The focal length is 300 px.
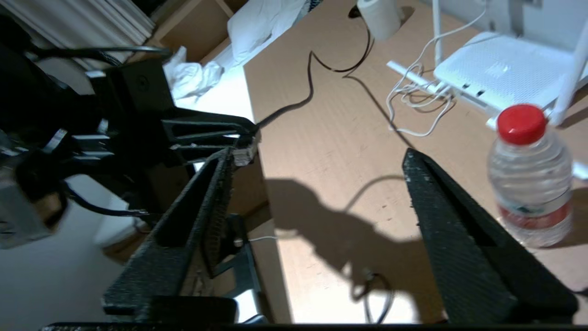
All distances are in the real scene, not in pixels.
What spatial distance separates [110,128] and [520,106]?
322 millimetres

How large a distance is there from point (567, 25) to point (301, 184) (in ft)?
1.615

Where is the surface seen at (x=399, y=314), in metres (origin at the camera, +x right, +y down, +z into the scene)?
(0.143, 0.199, 0.396)

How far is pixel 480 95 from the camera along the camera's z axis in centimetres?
46.1

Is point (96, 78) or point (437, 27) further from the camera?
point (437, 27)

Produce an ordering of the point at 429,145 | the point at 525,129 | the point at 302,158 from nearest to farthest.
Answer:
the point at 525,129
the point at 429,145
the point at 302,158

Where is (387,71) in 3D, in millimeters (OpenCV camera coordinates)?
(211, -213, 662)

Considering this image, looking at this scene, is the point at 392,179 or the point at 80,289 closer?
the point at 392,179

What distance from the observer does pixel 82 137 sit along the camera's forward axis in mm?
226

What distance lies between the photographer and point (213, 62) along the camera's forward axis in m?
2.072

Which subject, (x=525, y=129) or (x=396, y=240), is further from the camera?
(x=396, y=240)

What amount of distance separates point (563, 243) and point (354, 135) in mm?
369

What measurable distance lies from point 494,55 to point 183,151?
51.6 cm

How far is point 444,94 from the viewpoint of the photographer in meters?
0.534

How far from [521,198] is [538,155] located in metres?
0.050

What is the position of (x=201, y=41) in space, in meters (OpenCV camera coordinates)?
(-0.690, -0.942, 2.217)

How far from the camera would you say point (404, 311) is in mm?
393

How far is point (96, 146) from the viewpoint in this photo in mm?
223

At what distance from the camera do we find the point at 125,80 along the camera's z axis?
0.206 meters

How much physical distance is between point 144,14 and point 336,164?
6.956 feet

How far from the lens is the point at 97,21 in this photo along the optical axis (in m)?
1.923

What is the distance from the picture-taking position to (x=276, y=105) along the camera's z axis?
0.867 meters

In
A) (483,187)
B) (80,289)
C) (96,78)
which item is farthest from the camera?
(80,289)
